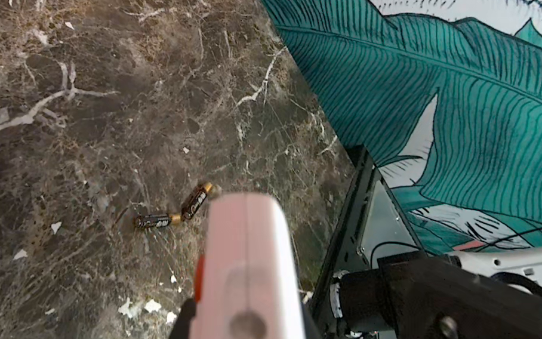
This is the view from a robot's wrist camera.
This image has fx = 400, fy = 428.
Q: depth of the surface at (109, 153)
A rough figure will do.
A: Depth: 34 centimetres.
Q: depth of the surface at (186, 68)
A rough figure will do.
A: Depth: 44 centimetres.
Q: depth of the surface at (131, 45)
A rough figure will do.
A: Depth: 38 centimetres.
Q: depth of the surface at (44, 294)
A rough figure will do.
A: Depth: 28 centimetres.
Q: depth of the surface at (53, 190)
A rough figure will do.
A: Depth: 29 centimetres.
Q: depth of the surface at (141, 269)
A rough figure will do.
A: Depth: 34 centimetres.
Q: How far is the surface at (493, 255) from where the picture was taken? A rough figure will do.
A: Looks like 46 centimetres.
